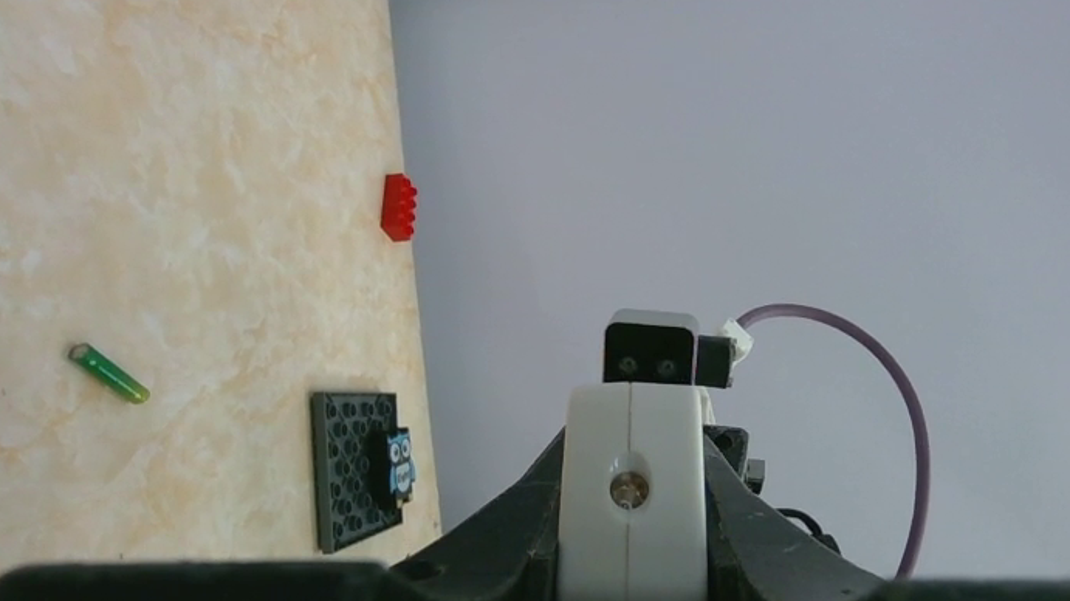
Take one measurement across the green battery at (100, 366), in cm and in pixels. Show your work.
Physical span ≈ 4.4 cm
Edges: (72, 346), (146, 399)
Span in the image = √((146 - 72)² + (399 - 346)²) = 91 px
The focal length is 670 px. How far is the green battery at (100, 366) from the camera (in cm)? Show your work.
Distance = focal length · physical span / span in the image = 670 · 4.4 / 91 = 32.4 cm
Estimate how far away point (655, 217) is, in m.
0.80
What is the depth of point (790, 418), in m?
0.80
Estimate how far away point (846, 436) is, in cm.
79.4
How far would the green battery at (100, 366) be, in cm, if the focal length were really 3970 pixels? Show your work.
Distance = focal length · physical span / span in the image = 3970 · 4.4 / 91 = 192.0 cm
